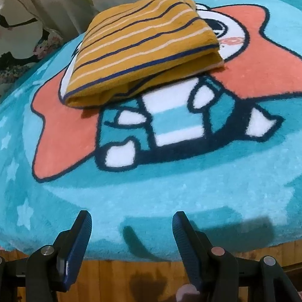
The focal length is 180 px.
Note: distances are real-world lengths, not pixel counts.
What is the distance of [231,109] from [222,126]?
23 mm

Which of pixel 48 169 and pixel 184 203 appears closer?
pixel 184 203

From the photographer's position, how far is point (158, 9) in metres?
0.198

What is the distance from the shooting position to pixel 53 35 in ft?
1.330

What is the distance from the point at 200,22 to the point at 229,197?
0.182 metres

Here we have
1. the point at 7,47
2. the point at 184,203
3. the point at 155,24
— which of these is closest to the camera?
the point at 184,203

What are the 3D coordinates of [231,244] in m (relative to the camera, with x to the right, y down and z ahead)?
(0.071, 0.078, 0.133)

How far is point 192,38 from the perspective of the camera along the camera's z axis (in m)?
0.169

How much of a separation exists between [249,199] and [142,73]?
0.539 ft

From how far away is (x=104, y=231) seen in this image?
0.554 feet

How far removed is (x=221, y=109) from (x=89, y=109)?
17.7 cm

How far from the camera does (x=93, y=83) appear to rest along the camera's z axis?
20.0 cm

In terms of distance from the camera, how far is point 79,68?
0.709 ft

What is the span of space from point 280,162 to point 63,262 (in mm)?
176

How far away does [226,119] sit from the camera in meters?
0.172

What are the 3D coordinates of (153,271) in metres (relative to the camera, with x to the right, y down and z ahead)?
(0.025, 0.583, 0.765)

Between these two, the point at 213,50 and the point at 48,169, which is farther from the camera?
the point at 48,169

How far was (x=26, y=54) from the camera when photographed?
382 mm

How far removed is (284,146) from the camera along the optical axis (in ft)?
0.460

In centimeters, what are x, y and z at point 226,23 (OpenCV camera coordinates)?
(12.9, -21.0, 23.2)

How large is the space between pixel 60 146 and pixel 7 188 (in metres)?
0.162

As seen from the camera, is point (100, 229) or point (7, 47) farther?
point (7, 47)

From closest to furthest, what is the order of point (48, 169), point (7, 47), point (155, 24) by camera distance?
point (155, 24) < point (48, 169) < point (7, 47)
